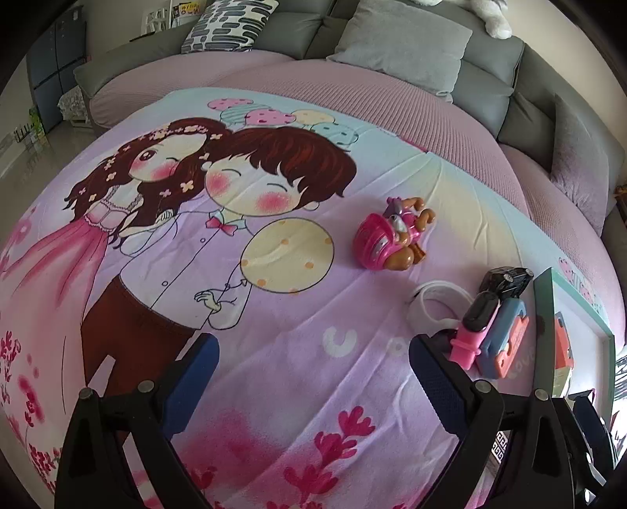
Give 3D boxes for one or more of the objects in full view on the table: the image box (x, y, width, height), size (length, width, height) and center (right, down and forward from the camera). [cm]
pink toy figure: [353, 197, 82, 74]; [8.5, 4.6, 3.6]; [6.6, -1.6, 16.9] cm

